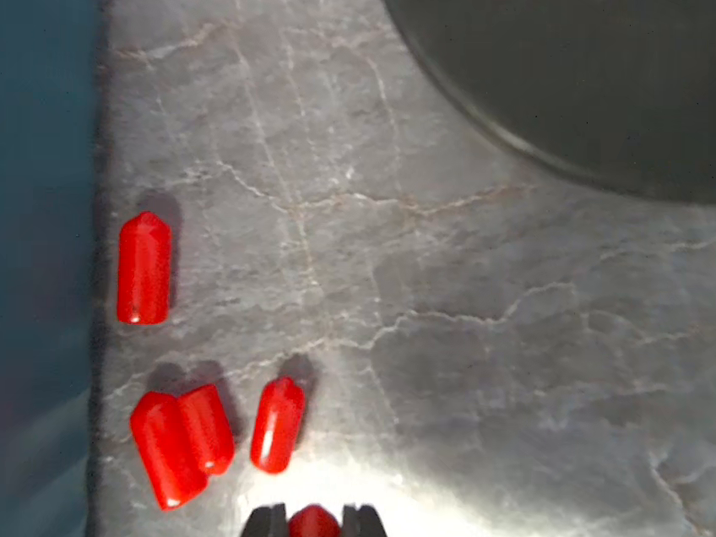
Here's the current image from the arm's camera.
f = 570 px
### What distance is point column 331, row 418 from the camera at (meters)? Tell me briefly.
Roughly 0.129 metres from the viewpoint.

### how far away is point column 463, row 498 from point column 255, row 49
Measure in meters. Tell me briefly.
Around 0.100 metres, point to point.

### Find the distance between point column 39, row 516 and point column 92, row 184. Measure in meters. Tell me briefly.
They're about 0.068 metres apart.

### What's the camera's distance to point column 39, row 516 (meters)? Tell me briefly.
The depth is 0.118 metres.

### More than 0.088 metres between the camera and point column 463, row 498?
yes

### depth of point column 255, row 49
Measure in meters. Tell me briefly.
It's 0.122 metres away.

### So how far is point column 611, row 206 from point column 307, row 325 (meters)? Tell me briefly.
My estimate is 0.065 metres.

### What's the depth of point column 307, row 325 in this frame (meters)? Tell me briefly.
I'd estimate 0.127 metres.

